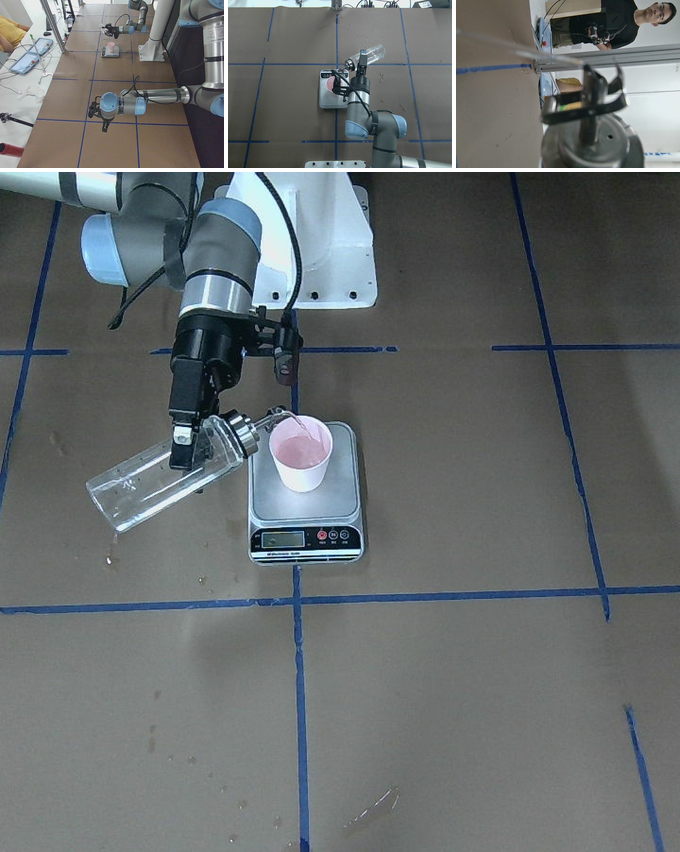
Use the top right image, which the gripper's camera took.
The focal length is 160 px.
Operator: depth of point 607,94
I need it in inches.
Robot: roughly 7.1in
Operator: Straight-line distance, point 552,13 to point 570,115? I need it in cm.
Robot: roughly 118.8cm
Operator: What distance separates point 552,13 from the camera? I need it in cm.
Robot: roughly 120.2cm
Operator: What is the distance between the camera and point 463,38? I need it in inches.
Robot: roughly 11.1in
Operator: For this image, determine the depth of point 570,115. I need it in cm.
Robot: roughly 15.6cm
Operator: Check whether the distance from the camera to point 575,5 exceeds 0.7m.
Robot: yes
